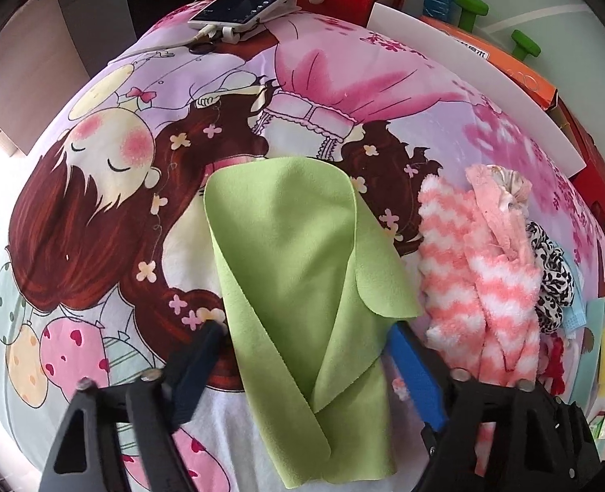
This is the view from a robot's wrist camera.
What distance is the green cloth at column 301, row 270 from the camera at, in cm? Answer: Depth: 11.8 cm.
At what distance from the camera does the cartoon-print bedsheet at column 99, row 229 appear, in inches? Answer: The camera is 4.4 in from the cartoon-print bedsheet at column 99, row 229.
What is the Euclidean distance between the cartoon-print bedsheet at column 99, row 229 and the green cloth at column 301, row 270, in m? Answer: Around 0.120 m, point to point.
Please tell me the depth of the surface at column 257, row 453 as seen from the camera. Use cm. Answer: 9.3 cm, roughly.
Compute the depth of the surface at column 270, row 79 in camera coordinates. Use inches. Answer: Roughly 6.4 in.
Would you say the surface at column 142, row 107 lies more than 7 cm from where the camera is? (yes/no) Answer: Yes
